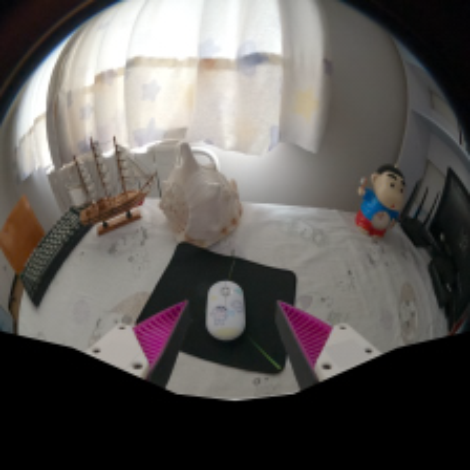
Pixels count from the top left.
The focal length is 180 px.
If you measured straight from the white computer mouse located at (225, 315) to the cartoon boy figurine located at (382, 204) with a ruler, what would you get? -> 48.1 cm
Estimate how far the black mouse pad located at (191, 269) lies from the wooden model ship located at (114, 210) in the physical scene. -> 23.6 cm
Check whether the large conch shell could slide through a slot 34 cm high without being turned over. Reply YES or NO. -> YES
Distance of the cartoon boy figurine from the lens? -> 37.4 cm
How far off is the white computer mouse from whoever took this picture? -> 25.0 cm
